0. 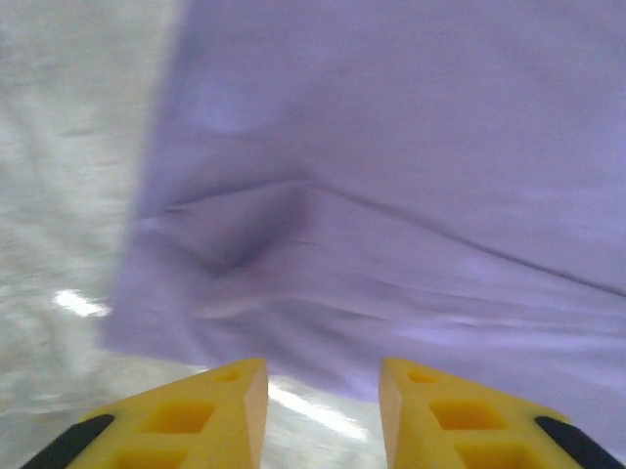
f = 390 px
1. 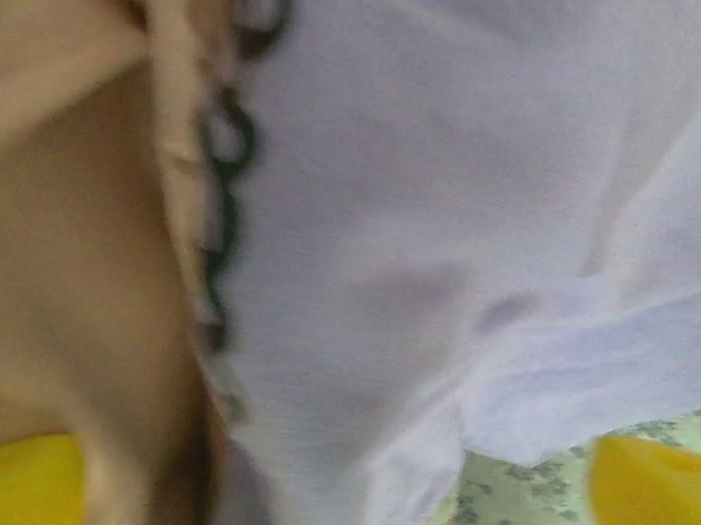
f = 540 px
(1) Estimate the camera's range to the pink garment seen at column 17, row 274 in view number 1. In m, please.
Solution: 0.077 m
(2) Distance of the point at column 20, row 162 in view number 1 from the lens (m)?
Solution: 0.075 m
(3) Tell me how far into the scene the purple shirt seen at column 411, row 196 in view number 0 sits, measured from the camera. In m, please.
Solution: 0.186 m
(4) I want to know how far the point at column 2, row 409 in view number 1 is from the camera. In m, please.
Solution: 0.079 m
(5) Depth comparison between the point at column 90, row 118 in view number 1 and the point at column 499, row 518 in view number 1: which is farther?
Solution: the point at column 499, row 518 in view number 1
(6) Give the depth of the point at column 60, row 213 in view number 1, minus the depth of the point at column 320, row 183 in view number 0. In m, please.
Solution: -0.094 m
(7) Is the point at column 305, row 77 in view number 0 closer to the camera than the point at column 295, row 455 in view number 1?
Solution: no
